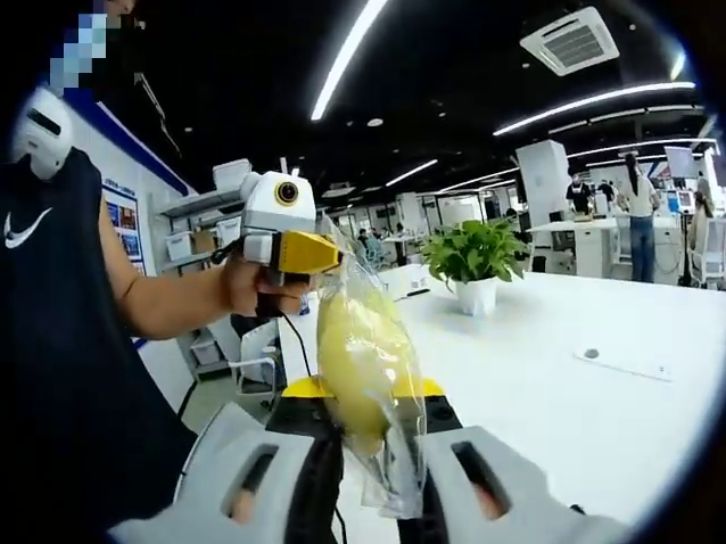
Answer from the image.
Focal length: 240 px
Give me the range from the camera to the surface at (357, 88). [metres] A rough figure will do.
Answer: The camera sees the surface at (357, 88) at a depth of 2.17 metres.
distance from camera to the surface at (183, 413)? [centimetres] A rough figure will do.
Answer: The surface at (183, 413) is at a depth of 142 centimetres.
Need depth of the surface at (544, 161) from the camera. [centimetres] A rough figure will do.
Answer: Relative to the camera, the surface at (544, 161) sits at a depth of 374 centimetres.
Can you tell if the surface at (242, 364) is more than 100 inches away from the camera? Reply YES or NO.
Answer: NO
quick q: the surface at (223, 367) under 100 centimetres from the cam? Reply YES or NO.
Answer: NO
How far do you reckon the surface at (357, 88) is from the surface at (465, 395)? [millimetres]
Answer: The surface at (465, 395) lies at a distance from the surface at (357, 88) of about 2964 millimetres.
